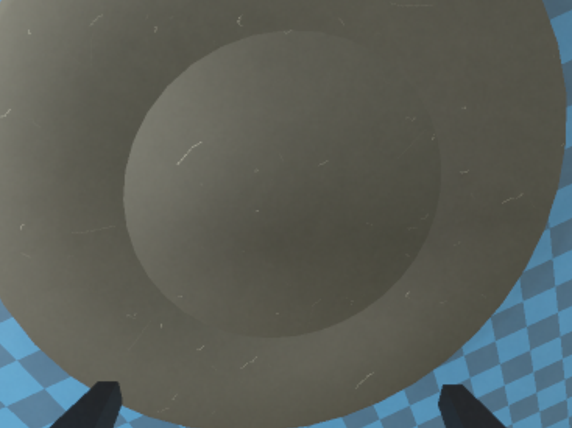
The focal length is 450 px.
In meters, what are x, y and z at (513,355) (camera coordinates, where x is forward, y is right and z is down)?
(0.298, 0.155, 0.096)

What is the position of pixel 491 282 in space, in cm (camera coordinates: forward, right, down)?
(24.7, 11.5, 3.8)

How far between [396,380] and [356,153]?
5.50 inches

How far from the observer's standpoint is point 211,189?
0.678 feet

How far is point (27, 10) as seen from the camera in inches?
6.17

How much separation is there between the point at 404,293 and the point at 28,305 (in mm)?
189

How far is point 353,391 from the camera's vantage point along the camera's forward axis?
0.848 ft

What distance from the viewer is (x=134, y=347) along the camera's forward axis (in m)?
0.22

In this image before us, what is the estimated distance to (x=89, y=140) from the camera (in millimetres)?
184

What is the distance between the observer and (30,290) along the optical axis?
194mm

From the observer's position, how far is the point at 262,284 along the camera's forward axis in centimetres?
23.1

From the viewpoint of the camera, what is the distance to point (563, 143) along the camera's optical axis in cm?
22.0

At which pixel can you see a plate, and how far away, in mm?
[261, 168], 208 mm

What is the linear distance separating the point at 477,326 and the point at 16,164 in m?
0.24

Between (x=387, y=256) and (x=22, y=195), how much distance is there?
0.571ft
